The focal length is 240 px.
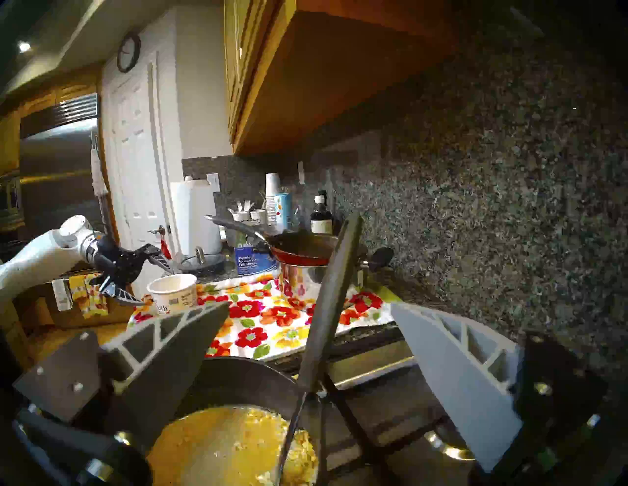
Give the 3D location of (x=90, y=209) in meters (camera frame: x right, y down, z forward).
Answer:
(-1.911, -0.275, 1.791)

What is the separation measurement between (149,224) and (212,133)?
826mm

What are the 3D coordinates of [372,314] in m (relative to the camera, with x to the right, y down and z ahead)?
(0.114, 0.135, 0.429)

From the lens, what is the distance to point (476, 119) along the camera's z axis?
1.088ft

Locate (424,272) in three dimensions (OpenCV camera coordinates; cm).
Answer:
(24.5, 6.8, 49.9)

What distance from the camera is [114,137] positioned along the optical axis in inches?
64.72

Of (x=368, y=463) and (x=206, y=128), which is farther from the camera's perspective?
(x=206, y=128)

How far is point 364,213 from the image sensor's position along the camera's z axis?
0.69 metres

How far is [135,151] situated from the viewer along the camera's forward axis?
1546 millimetres

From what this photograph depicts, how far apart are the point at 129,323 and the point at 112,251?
0.522 ft

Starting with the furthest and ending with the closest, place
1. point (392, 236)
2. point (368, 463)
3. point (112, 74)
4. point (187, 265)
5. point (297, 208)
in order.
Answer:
point (112, 74)
point (297, 208)
point (187, 265)
point (392, 236)
point (368, 463)

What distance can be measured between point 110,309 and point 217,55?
2.30m

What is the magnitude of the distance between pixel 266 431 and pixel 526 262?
15.07 inches

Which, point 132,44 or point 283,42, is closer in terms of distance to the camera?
point 283,42

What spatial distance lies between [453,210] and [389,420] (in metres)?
0.35

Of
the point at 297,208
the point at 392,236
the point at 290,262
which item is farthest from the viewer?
the point at 297,208

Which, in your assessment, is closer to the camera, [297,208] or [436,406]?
[436,406]

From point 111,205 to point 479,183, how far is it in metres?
2.50

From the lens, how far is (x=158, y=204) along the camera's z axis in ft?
5.08

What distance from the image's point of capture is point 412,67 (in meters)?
0.40

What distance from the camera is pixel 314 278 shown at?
17.27 inches

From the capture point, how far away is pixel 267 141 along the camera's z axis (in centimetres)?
113.6

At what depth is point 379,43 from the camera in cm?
32.1
